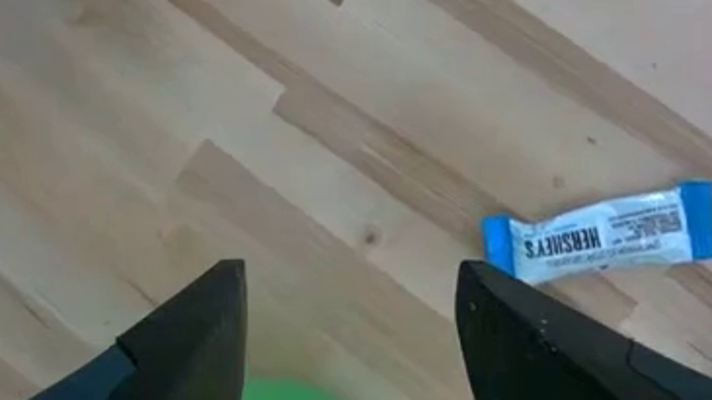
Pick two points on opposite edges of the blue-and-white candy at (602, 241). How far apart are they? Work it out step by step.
True size ≈ 2.7 cm
Edges: (597, 203), (606, 267)
Size in pixels = √((606 − 597)² + (267 − 203)²) = 65 px
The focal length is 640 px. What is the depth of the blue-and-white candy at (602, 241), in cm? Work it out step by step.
Depth = focal length × true size / size in pixels = 640 × 2.7 / 65 = 26.6 cm
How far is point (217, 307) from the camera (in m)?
0.086
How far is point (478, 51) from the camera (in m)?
0.278
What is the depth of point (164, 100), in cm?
31.7
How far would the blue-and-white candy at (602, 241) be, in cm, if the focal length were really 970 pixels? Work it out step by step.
Depth = focal length × true size / size in pixels = 970 × 2.7 / 65 = 40.3 cm
